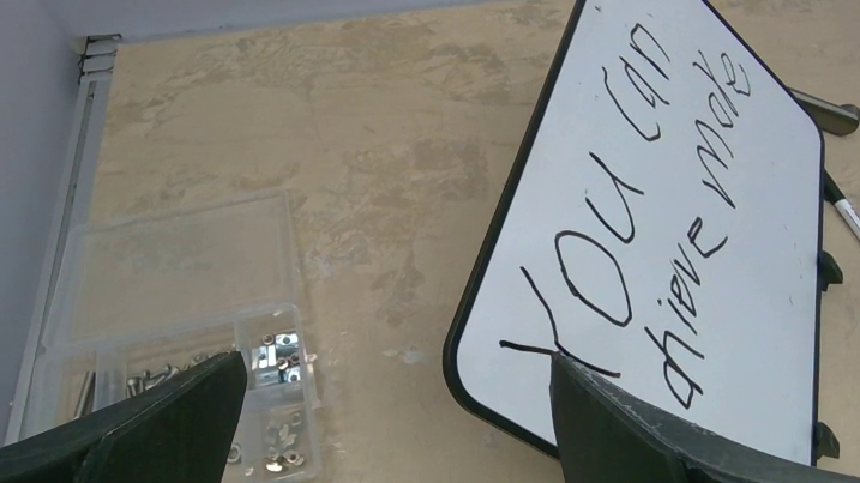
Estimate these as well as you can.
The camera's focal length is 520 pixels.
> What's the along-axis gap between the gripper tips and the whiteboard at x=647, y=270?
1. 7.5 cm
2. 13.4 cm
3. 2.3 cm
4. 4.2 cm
2. 13.4 cm
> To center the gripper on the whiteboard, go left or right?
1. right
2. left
1. right
